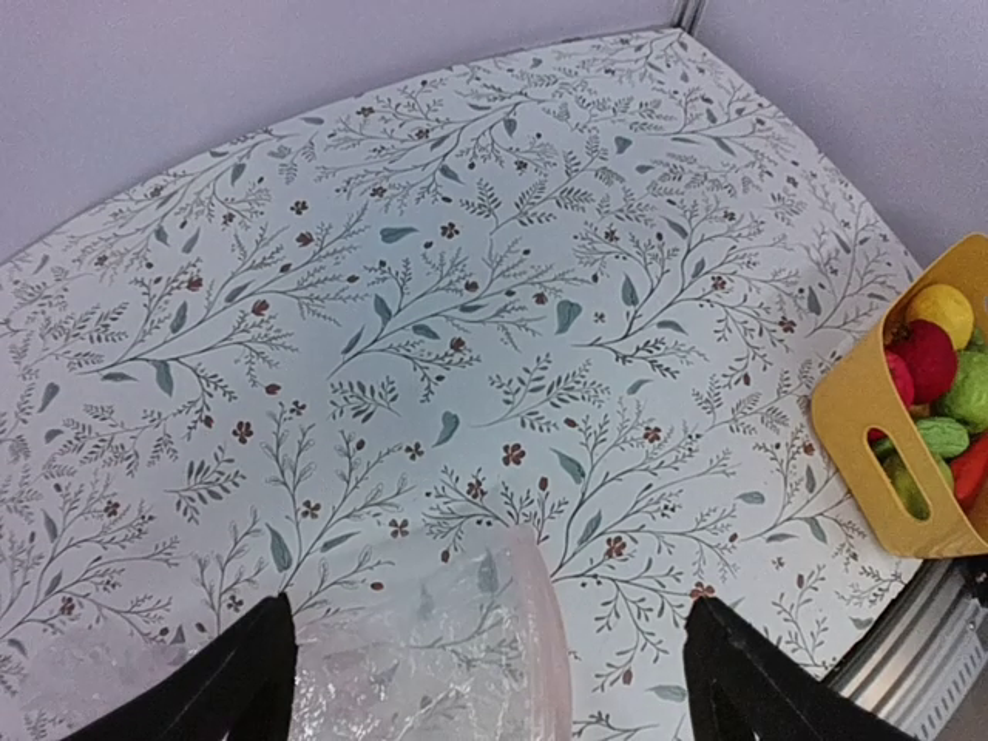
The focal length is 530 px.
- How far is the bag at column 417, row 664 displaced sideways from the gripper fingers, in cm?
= left 4.7
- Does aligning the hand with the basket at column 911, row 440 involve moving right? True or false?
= true
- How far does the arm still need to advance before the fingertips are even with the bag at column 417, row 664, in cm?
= 12.4
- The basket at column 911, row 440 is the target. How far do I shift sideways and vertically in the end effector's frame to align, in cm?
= right 27.1 / down 7.0
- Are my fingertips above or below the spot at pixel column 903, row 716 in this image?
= above
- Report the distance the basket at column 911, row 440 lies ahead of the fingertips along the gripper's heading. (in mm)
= 153
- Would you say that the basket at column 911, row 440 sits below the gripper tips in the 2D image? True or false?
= false
